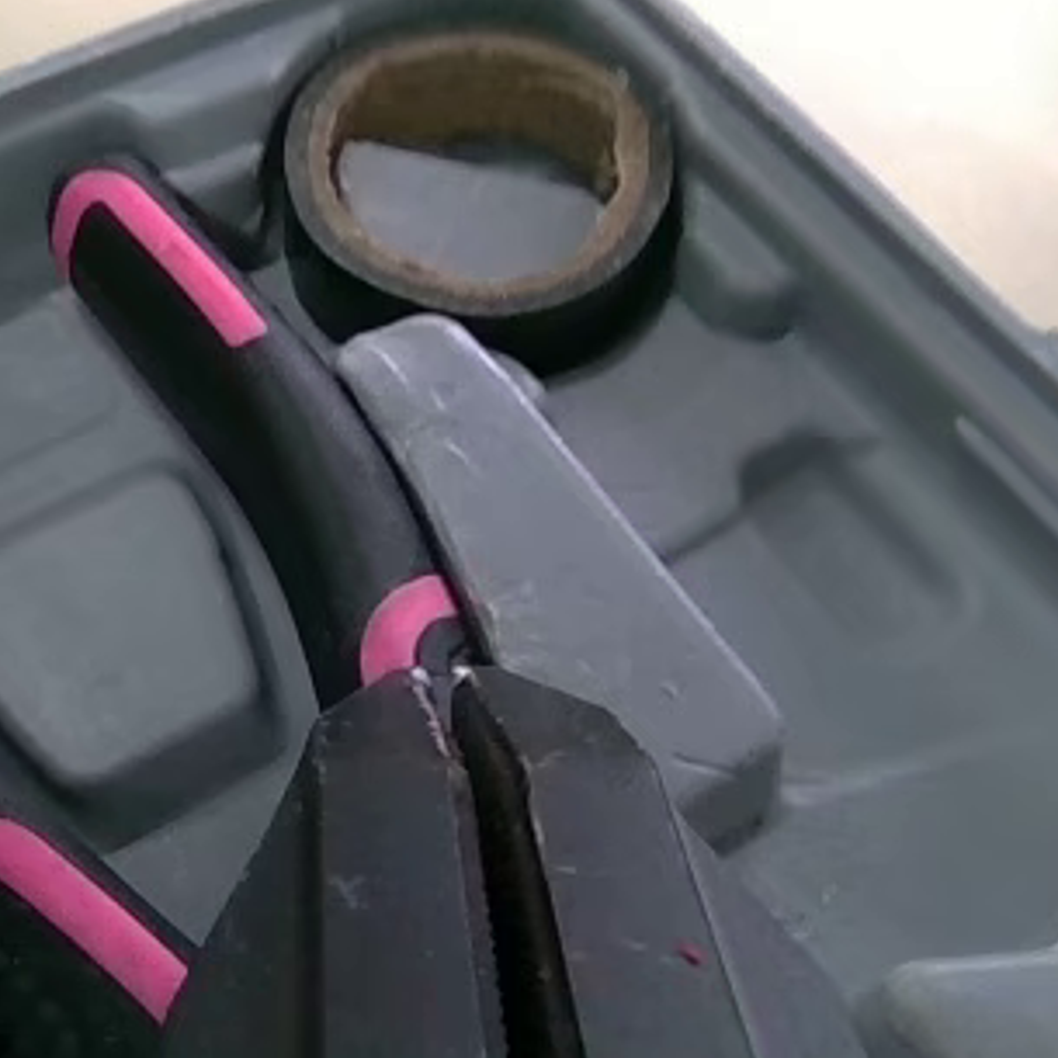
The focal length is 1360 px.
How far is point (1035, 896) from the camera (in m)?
0.11
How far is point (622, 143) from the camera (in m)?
0.14
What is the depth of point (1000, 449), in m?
0.12
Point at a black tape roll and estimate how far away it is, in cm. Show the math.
Pixel: (445, 91)
Opposite edges: (281, 158), (657, 223)
Apparent size = sqrt((657 - 281)**2 + (223 - 158)**2) = 382 px
Actual size ~ 3.9 cm
Depth = focal length * actual size / apparent size = 1360 * 3.9 / 382 = 13.9 cm
